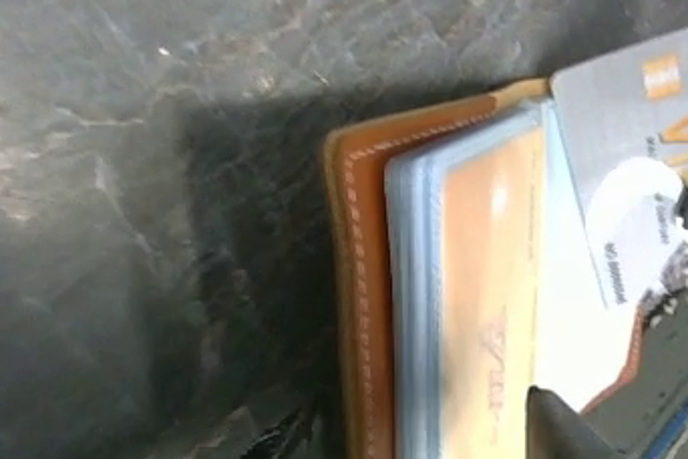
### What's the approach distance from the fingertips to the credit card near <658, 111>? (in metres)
0.083

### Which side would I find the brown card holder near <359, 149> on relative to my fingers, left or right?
left

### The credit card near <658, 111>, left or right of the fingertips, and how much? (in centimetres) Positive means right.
+5.8

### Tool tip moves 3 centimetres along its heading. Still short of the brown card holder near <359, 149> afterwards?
No

